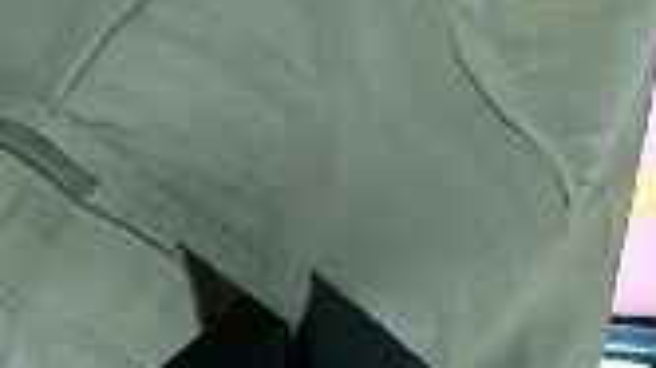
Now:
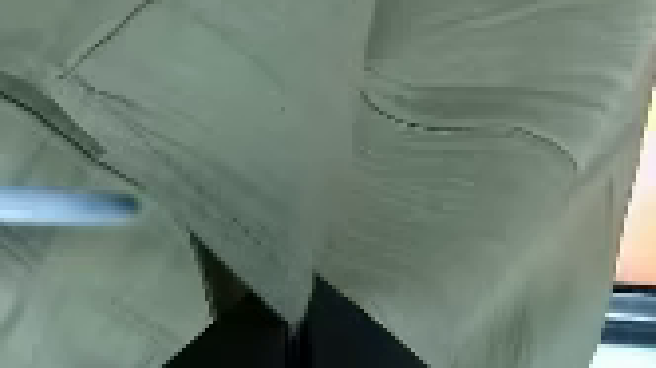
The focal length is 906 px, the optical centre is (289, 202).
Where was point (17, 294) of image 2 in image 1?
[4, 339]
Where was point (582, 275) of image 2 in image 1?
[581, 310]
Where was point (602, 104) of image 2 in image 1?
[602, 136]
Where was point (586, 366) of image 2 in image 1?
out of view
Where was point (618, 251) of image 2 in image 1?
[614, 287]
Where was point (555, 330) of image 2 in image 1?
[554, 366]
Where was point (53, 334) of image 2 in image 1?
out of view
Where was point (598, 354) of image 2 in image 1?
out of view
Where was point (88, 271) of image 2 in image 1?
[77, 314]
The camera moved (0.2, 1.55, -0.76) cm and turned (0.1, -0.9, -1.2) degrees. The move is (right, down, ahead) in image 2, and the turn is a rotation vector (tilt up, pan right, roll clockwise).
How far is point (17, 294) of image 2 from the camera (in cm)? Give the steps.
Match in image 1: (4, 339)
Lens distortion: small
Corrected for the turn = (4, 339) rotated by (-0.1, 0.9, 1.2) degrees = (17, 334)
Shift in y = 334 − 294 = 40 px
Pixels from centre = 334 − 202 = 132 px
Depth = (focal length × move down − pixels from centre × move ahead) / shift = (906 × 1.55 − 132 × (-0.76)) / 40 = (1404.3 − (-100.32)) / 40 = 1504.62 / 40 = 37.6 cm
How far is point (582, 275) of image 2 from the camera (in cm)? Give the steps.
Match in image 1: (581, 310)
Lens distortion: small
Corrected for the turn = (581, 310) rotated by (-0.1, 0.9, 1.2) degrees = (594, 318)
Shift in y = 318 − 275 = 43 px
Pixels from centre = 318 − 202 = 116 px
Depth = (focal length × move down − pixels from centre × move ahead) / shift = (906 × 1.55 − 116 × (-0.76)) / 43 = (1404.3 − (-88.16)) / 43 = 1492.46 / 43 = 34.7 cm
